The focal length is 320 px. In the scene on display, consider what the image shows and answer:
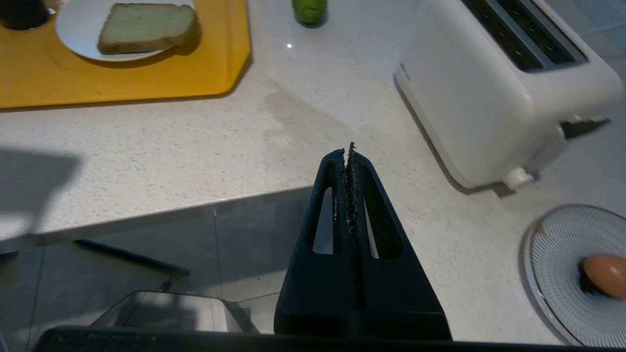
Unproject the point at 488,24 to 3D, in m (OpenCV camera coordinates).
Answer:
(0.190, -0.167, 0.339)

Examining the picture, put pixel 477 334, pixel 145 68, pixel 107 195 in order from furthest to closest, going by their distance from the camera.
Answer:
pixel 145 68
pixel 107 195
pixel 477 334

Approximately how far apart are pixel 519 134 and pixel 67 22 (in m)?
0.637

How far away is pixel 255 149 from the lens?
16.71 inches

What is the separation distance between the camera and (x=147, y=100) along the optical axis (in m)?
0.446

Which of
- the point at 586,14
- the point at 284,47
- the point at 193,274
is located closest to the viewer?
the point at 284,47

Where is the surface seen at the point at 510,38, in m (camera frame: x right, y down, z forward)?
(0.208, -0.147, 0.330)

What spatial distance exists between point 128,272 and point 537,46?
1313mm

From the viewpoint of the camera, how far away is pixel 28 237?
34.9 cm

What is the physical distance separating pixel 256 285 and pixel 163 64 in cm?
87.6

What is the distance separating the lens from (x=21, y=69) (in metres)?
0.451

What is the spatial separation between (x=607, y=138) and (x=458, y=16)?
36.0cm

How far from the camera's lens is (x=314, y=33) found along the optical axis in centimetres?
54.6

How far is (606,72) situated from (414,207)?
0.236m

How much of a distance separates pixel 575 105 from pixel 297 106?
324 mm

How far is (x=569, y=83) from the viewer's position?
0.298 meters

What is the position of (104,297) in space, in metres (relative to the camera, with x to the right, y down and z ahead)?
(-0.733, 0.420, 1.086)

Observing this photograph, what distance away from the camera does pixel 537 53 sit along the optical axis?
0.318m

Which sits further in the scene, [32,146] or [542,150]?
[32,146]

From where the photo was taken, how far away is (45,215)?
0.358 m

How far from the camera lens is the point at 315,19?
0.535 metres

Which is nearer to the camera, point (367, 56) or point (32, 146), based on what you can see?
point (32, 146)
